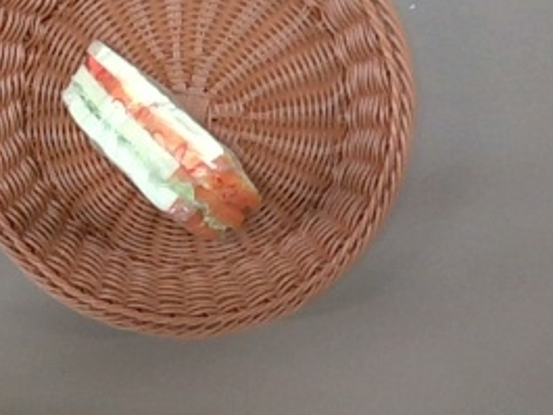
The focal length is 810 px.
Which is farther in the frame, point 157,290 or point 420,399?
point 420,399

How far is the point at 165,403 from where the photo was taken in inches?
24.20

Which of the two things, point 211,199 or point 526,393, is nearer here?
point 211,199

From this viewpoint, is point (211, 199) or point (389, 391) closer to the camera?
point (211, 199)

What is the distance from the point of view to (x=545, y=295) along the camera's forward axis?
60.5 cm

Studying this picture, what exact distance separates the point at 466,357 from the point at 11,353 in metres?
0.346

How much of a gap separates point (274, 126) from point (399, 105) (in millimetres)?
91

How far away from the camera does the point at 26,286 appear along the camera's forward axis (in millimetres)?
590

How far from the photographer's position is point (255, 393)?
61.5 centimetres

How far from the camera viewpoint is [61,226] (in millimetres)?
559

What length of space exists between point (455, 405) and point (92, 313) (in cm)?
28.8

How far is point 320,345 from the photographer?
0.608 m

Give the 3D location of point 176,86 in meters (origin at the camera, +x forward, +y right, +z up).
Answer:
(0.551, -0.068, 0.081)

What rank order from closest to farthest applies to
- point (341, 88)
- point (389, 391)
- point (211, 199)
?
point (211, 199) < point (341, 88) < point (389, 391)

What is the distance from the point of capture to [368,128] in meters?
0.545

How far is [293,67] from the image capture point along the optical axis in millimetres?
554

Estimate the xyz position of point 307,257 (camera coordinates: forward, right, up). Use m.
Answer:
(0.553, 0.021, -0.035)

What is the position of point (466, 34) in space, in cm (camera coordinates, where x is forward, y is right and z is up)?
(56.2, 12.8, 11.7)

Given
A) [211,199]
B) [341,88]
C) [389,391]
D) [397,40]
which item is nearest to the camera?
[211,199]

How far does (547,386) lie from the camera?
622mm

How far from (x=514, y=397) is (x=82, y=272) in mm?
341

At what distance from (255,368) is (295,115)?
0.194 meters

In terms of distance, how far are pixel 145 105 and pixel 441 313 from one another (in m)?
0.275
